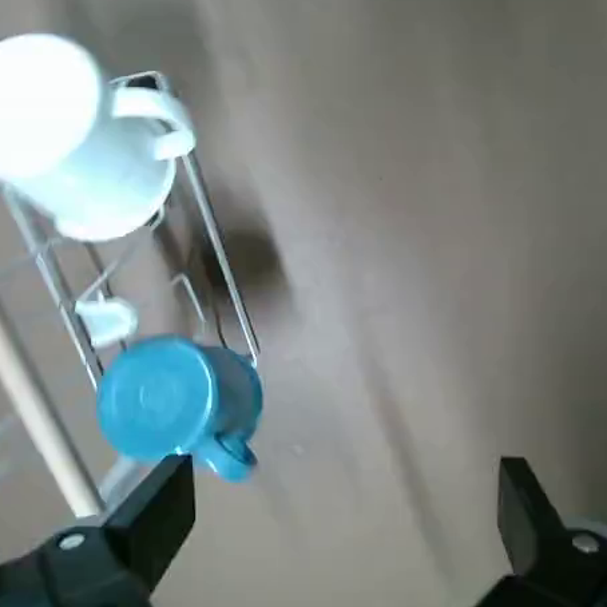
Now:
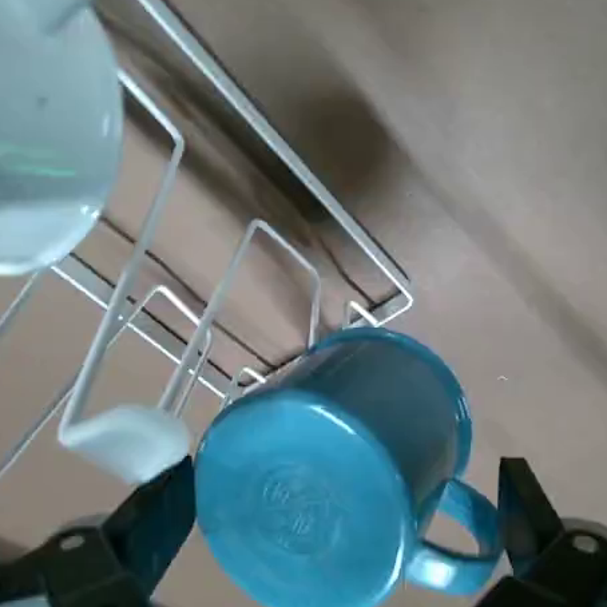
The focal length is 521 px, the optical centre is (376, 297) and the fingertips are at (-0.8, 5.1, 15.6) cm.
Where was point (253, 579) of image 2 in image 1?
[114, 427]
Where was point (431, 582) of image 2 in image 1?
[214, 465]
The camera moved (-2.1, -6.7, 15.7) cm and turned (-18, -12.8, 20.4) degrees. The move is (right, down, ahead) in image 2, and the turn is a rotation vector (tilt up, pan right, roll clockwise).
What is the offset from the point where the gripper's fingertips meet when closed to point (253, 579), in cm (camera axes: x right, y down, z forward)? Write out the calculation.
Same point in image 1: (114, 427)
Lens distortion: small
Without the rotation = (114, 427) rotated by (18, 12.8, -20.4) degrees = (280, 314)
Disparity in y = 314 − 579 = -265 px
Pixels from centre = 314 − 297 = 17 px
Depth = (focal length × move down − pixels from centre × move ahead) / disparity = (521 × (-6.7) − 17 × 15.7) / (-265) = (-3490.7 − 266.9) / (-265) = -3757.6 / (-265) = 14.2 cm
Right of the camera = (x − centre x) × depth / focal length = (253 − 376) × 14.2 / 521 = -3.4 cm
Down from the camera = (y − centre y) × depth / focal length = (579 − 297) × 14.2 / 521 = 7.7 cm
From the fingertips = (right, down, depth) − fingertips = (-3.4, 7.7, 14.2) − (-0.8, 5.1, 15.6) = (-2.6, 2.6, -1.4) cm
Between the fingers? no
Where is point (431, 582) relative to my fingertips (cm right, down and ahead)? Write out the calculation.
Same point in image 1: (214, 465)
Lens distortion: small
Without the rotation = (214, 465) rotated by (18, 12.8, -20.4) degrees = (374, 318)
Disparity in y = 318 − 582 = -264 px
Pixels from centre = 318 − 297 = 21 px
Depth = (focal length × move down − pixels from centre × move ahead) / disparity = (521 × (-6.7) − 21 × 15.7) / (-264) = (-3490.7 − 329.7) / (-264) = -3820.4 / (-264) = 14.5 cm
Right of the camera = (x − centre x) × depth / focal length = (431 − 376) × 14.5 / 521 = 1.5 cm
Down from the camera = (y − centre y) × depth / focal length = (582 − 297) × 14.5 / 521 = 7.9 cm
From the fingertips = (right, down, depth) − fingertips = (1.5, 7.9, 14.5) − (-0.8, 5.1, 15.6) = (2.3, 2.8, -1.1) cm
Between the fingers? no
